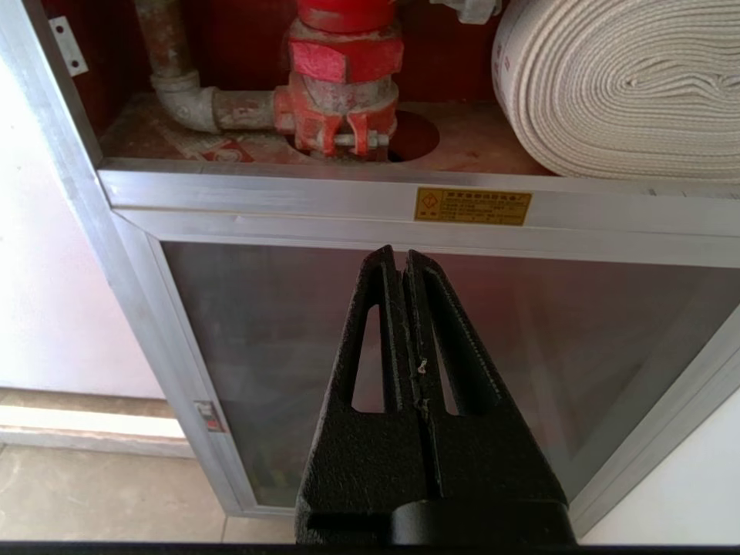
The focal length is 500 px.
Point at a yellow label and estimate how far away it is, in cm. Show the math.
Position in the image: (472, 206)
Endpoints: (414, 203), (528, 209)
Apparent size = √((528 - 414)² + (209 - 203)²) = 114 px
Actual size ≈ 9.2 cm
Distance = focal length · actual size / apparent size = 500 · 9.2 / 114 = 40.4 cm
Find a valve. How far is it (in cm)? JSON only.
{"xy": [344, 85], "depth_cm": 39.6}
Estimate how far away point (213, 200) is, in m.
0.427
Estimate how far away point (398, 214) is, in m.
0.423
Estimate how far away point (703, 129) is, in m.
0.393
